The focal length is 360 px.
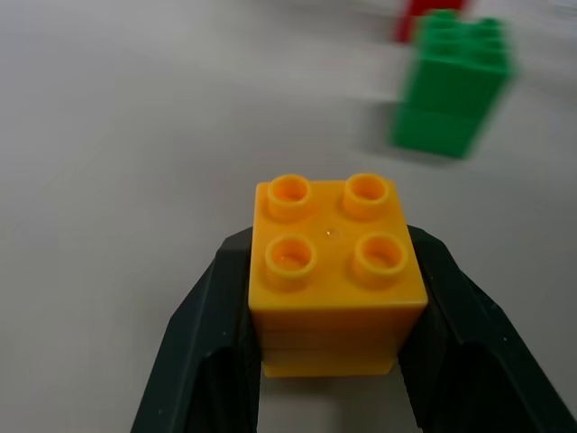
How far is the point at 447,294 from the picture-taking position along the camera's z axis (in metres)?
0.064

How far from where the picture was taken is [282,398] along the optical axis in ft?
0.247

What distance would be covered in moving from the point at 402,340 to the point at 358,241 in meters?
0.023

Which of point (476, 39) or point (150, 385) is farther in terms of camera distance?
point (476, 39)

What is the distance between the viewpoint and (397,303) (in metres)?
0.063

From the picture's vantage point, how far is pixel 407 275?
6.7 centimetres

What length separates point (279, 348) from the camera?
0.243ft

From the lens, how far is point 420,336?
0.222 ft

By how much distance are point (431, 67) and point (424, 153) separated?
35 millimetres

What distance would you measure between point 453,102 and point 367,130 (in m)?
0.035

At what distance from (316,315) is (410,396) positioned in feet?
0.099

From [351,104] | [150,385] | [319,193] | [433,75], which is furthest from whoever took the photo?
[351,104]

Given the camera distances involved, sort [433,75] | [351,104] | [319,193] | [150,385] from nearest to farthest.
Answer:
[150,385]
[319,193]
[433,75]
[351,104]

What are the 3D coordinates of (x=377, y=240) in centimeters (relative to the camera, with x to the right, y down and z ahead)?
(1.7, 0.5, 6.8)

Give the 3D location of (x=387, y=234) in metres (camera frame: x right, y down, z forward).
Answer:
(0.019, 0.003, 0.068)

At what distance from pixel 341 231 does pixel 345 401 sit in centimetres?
3.7

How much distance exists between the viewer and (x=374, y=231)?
7.3cm

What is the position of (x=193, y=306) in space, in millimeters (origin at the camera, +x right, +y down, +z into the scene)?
(-18, 17, 66)

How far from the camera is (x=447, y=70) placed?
0.373 ft

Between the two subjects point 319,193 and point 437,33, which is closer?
point 319,193

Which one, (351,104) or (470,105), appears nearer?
(470,105)

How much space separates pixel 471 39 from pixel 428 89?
0.084 ft

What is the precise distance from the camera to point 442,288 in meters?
0.066
